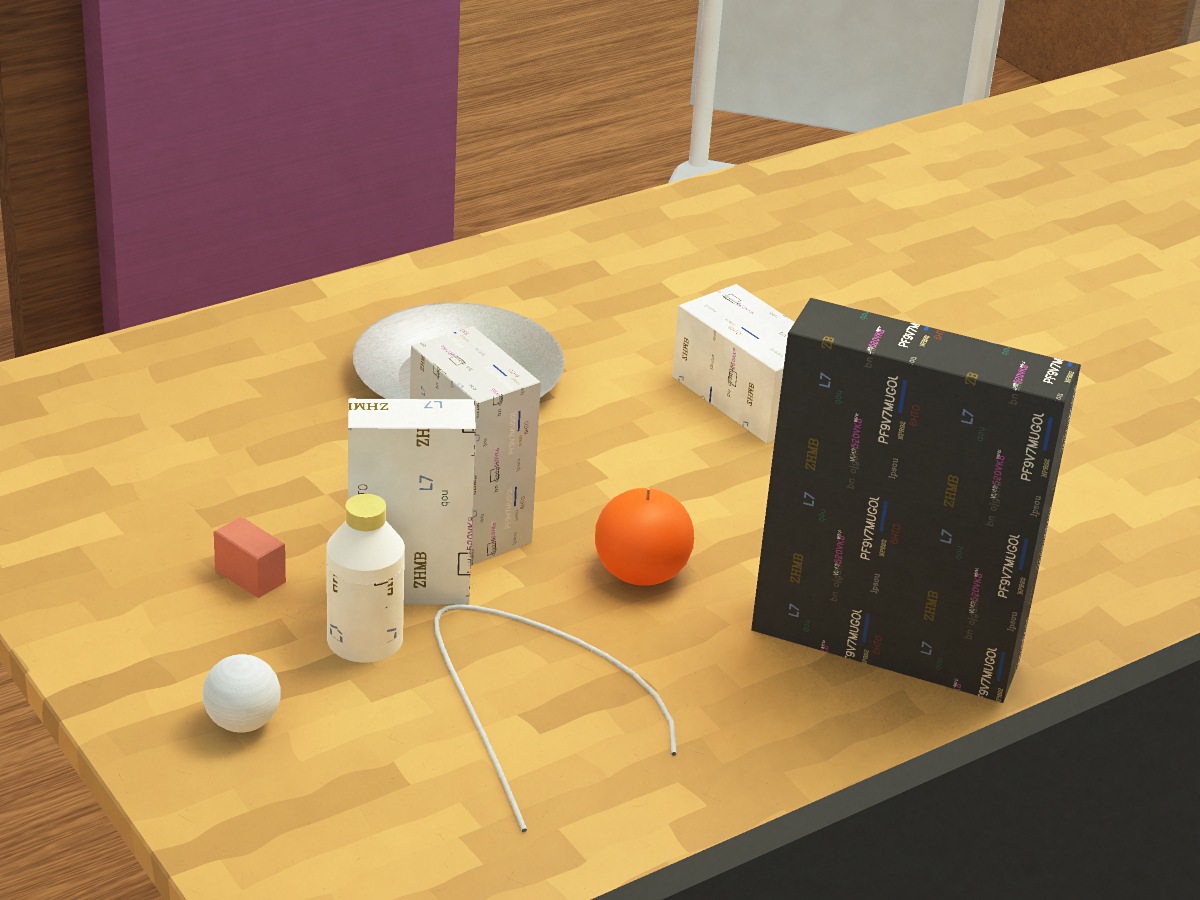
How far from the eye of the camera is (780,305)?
7.547ft

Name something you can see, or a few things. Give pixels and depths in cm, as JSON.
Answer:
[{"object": "box", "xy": [496, 433], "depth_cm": 187.0}]

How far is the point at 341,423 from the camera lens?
2088 millimetres

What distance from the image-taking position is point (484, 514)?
1909 mm

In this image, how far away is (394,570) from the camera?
1786 millimetres

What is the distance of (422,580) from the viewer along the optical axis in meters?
1.871

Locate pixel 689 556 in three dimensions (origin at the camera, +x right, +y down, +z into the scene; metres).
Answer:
(0.072, 0.085, 1.906)

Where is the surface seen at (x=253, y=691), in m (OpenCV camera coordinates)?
(-0.250, 0.174, 1.716)

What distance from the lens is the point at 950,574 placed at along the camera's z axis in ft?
5.850

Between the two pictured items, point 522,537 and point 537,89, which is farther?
point 537,89

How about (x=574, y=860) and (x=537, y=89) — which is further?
(x=537, y=89)

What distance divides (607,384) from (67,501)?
1.640 feet

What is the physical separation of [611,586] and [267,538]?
278 mm

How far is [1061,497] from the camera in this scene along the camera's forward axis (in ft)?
6.762

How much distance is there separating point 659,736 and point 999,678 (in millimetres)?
267

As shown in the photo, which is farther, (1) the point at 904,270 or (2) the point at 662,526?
(1) the point at 904,270

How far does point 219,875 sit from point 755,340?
2.386ft

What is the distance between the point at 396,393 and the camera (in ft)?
6.940
